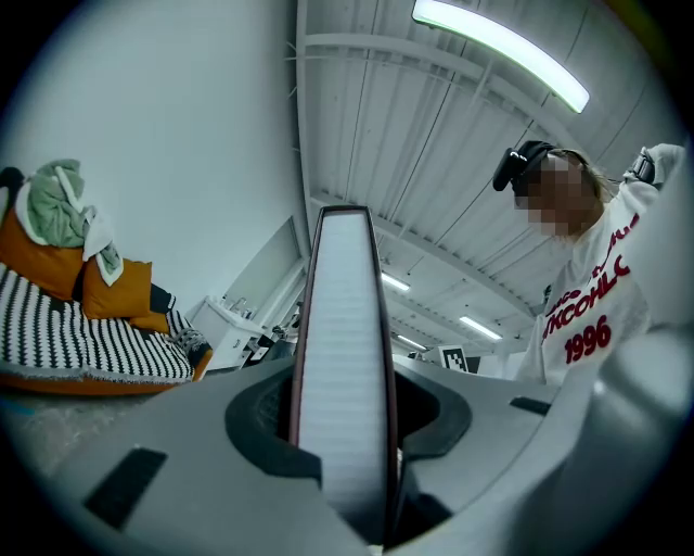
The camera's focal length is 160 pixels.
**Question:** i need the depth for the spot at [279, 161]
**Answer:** approx. 164.5 centimetres

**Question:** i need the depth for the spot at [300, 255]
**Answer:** approx. 405.7 centimetres

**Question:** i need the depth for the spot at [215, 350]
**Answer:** approx. 137.1 centimetres

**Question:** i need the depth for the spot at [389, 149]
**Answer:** approx. 147.0 centimetres

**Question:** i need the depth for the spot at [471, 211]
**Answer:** approx. 154.7 centimetres

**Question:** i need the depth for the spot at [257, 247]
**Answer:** approx. 213.7 centimetres

